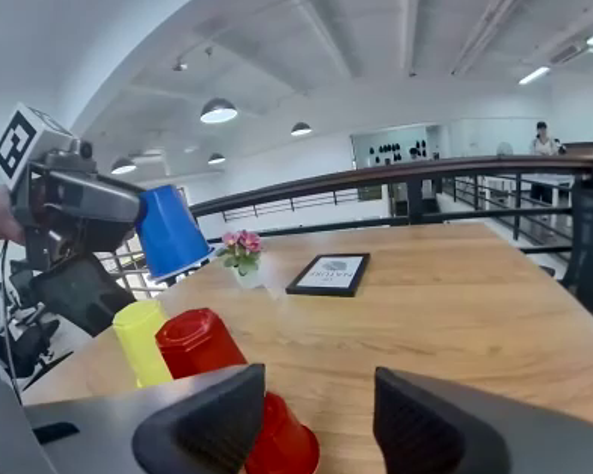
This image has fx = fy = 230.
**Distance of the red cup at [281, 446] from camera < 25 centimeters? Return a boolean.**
True

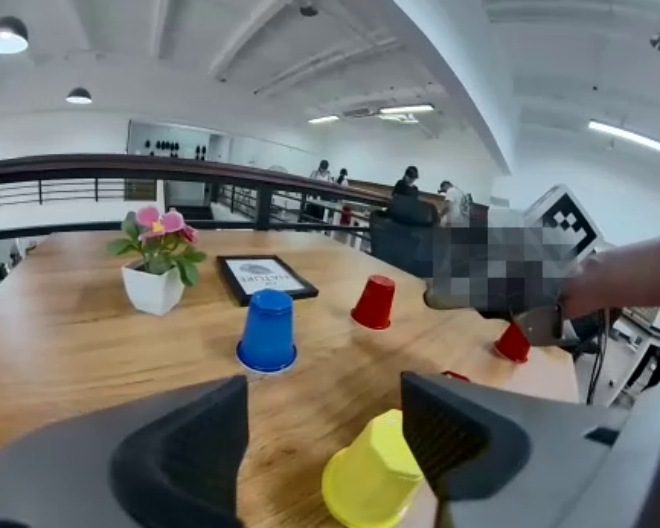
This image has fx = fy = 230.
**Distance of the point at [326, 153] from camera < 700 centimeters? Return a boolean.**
True

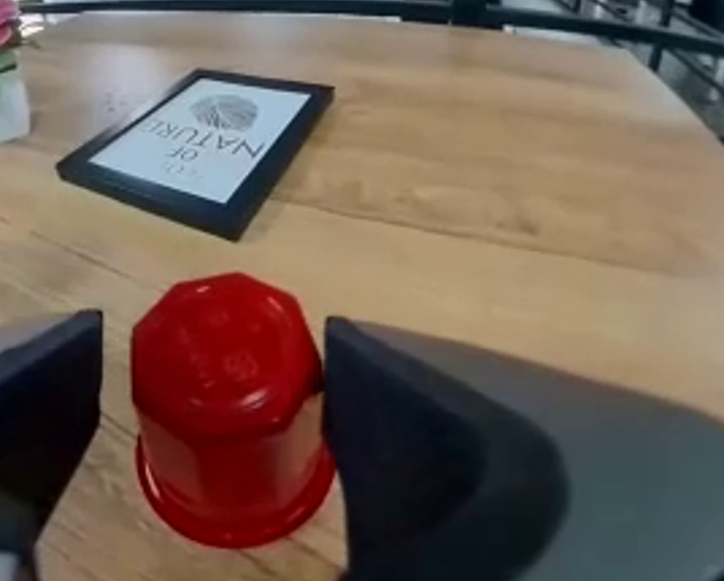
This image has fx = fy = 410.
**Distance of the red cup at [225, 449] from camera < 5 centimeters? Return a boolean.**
False

